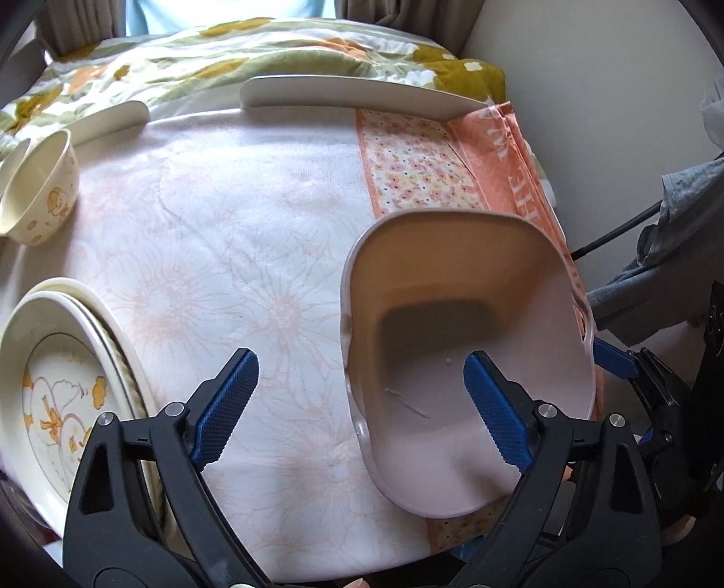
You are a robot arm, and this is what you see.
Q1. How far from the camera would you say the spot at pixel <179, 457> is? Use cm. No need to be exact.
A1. 5 cm

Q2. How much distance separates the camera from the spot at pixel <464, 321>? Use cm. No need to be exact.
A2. 18 cm

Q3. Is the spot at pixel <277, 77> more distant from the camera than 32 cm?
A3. No

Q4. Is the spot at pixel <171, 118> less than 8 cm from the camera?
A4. No

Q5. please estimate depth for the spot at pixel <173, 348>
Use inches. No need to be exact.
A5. 6 in

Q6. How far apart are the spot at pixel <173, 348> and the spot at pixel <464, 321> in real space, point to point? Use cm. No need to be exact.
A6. 19 cm

